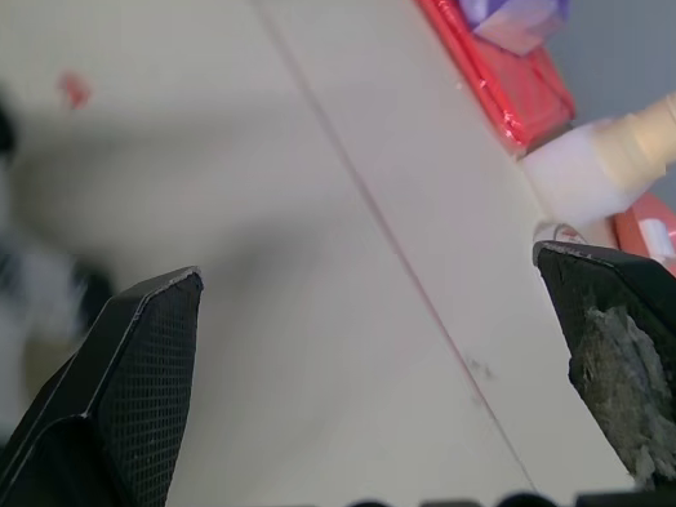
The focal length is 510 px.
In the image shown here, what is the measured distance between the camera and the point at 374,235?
0.962 ft

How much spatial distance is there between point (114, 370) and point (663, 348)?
0.232ft

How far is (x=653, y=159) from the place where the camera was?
0.449m

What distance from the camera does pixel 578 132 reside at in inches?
18.31

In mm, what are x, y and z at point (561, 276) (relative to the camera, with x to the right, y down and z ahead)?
(40, 4, 93)

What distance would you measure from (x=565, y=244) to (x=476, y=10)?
1.383 feet

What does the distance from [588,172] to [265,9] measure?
1.009 ft

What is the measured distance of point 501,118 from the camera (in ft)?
1.525

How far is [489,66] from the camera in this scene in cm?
46.0

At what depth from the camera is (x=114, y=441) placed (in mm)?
63

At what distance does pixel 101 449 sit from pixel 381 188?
0.267 meters

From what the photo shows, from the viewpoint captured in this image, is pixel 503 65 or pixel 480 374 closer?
pixel 480 374

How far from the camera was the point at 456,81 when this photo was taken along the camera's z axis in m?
0.467

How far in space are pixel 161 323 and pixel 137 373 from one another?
0.012m

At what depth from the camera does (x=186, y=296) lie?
0.096 meters

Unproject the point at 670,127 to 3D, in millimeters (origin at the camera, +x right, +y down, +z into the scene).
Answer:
(281, -107, 433)

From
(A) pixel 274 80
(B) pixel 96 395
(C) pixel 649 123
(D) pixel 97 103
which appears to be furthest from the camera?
(C) pixel 649 123

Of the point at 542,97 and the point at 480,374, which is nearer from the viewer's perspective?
the point at 480,374

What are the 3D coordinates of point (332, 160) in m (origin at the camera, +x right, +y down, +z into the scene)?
(-0.004, -0.054, 0.292)

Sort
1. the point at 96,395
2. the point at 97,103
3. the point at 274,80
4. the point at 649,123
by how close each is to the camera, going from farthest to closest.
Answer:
the point at 649,123 → the point at 274,80 → the point at 97,103 → the point at 96,395

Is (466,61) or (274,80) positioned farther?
(466,61)

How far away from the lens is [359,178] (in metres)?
0.303
